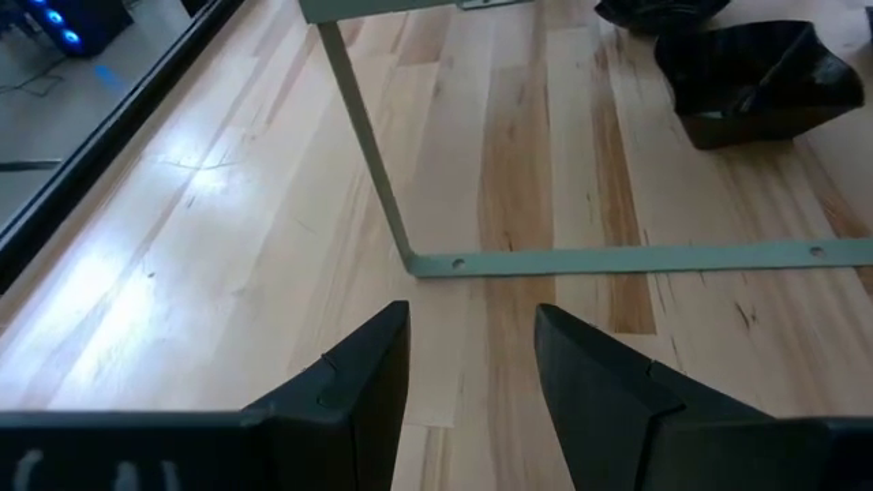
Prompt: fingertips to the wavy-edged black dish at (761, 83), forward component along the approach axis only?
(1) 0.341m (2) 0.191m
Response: 2

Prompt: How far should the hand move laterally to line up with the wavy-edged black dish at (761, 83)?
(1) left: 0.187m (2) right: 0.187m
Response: 2

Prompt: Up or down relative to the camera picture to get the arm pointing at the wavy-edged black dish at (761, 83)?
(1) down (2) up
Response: 2

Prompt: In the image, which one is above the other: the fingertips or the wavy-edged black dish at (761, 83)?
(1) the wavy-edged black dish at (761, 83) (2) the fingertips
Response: 1

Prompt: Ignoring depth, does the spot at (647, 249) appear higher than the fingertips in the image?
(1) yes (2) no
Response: 1

